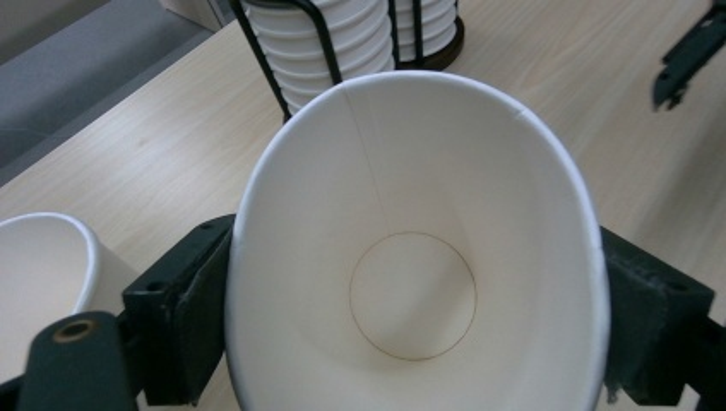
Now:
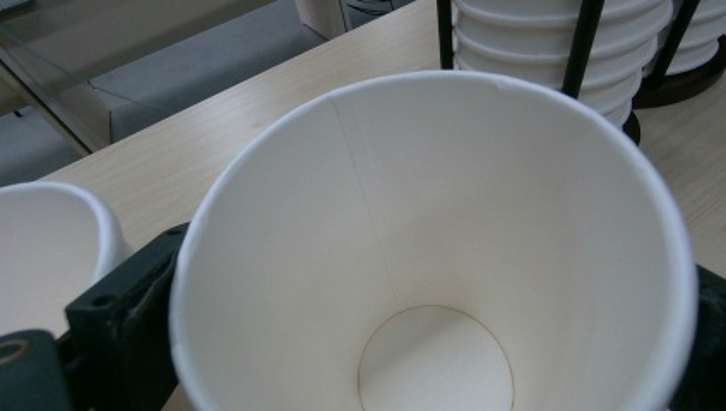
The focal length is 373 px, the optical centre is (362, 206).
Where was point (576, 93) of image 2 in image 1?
[338, 74]
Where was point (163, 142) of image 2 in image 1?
[58, 169]
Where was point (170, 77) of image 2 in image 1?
[27, 95]
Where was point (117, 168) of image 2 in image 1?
[20, 202]
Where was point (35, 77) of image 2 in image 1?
out of view
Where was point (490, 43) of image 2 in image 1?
[280, 51]
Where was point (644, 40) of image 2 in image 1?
[368, 34]
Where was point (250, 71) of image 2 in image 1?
[121, 70]
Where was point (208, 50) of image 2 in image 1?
[63, 55]
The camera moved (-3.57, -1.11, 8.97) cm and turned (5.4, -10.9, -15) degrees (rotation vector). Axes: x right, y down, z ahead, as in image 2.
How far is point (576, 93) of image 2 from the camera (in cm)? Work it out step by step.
In image 1: (338, 74)
Lens distortion: small
Without the rotation = (338, 74) rotated by (-5.4, 10.9, 15) degrees = (438, 118)
Parallax in x = 438 - 576 = -138 px
Pixels from centre = 438 - 362 = 76 px
Depth = (focal length · move right - pixels from centre · move ahead) / parallax = (373 · (-3.57) - 76 · 8.97) / (-138) = (-1331.61 - 681.72) / (-138) = -2013.33 / (-138) = 14.6 cm
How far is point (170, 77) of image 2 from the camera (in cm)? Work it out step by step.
In image 1: (27, 95)
Lens distortion: small
Without the rotation = (27, 95) rotated by (-5.4, 10.9, 15) degrees = (172, 82)
Parallax in y = 82 - 77 = 5 px, too small to triangulate
Depth by eye ≈ 201.9 cm
